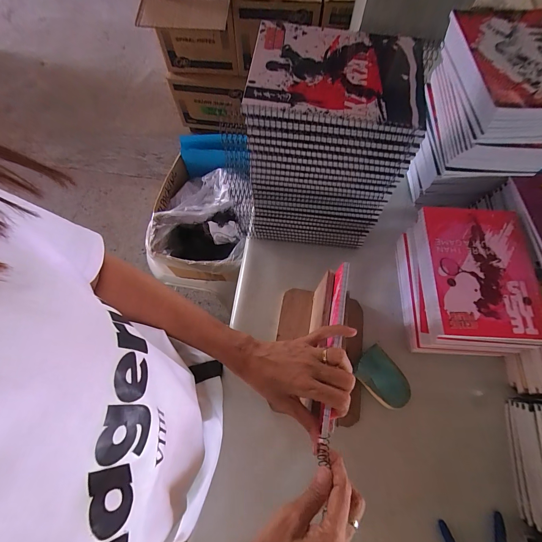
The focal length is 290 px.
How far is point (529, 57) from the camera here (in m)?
0.384

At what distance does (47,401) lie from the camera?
0.564ft

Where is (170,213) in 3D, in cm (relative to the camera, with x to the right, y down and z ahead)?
(-22.4, -12.7, 64.3)

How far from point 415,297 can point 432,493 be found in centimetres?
27.1

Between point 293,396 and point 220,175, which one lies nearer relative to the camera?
point 293,396

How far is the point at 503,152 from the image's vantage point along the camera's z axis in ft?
1.358

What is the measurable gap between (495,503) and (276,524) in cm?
34.7

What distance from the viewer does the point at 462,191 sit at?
1.646ft

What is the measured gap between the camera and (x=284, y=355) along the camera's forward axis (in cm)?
33.3

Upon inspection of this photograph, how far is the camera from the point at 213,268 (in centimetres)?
62.9

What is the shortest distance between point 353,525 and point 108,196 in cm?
152.9

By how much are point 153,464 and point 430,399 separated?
15.76 inches

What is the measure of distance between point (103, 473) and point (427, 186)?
0.563 meters

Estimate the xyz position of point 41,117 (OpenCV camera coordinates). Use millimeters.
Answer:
(-1225, -820, 1538)

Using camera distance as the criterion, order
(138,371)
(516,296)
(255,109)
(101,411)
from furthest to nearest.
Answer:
1. (516,296)
2. (255,109)
3. (138,371)
4. (101,411)

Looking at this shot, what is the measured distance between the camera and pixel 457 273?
15.94 inches

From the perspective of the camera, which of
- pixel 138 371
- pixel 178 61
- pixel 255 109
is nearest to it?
pixel 138 371

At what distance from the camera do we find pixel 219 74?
3.780 ft

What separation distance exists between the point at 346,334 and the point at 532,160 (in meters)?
0.391

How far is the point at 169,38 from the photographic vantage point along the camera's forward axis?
1013mm

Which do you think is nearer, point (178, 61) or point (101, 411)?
point (101, 411)

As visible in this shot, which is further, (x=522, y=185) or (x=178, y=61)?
(x=178, y=61)

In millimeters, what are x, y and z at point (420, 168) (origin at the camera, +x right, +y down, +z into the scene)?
(265, -182, 512)
